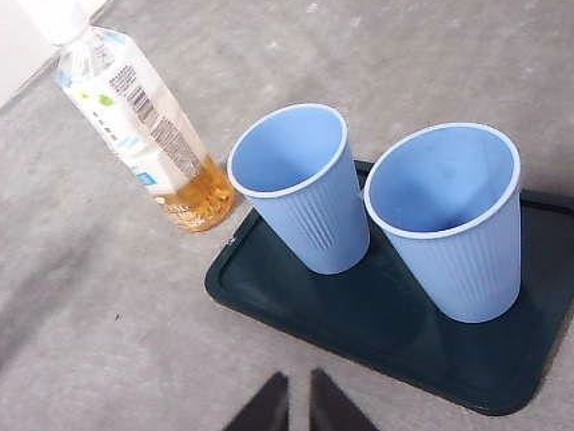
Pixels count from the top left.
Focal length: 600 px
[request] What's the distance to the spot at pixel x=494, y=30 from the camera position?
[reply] approximately 0.557 m
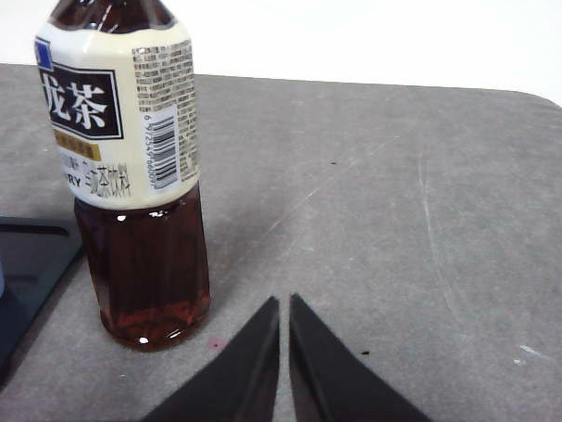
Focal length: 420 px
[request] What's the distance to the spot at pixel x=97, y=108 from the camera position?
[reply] approximately 0.160 m
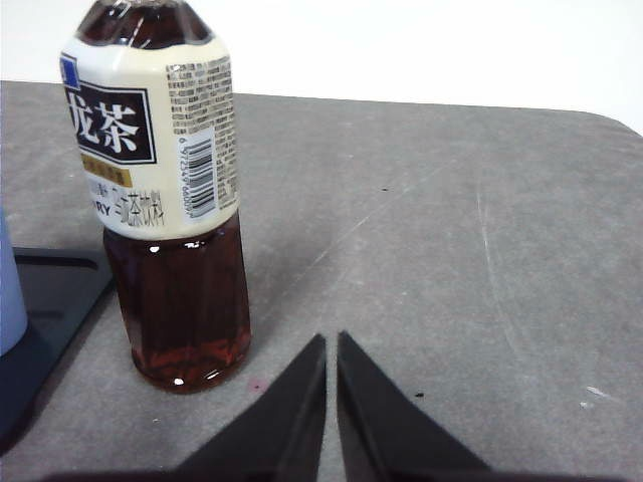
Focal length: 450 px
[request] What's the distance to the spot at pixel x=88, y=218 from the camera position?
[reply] approximately 0.373 m
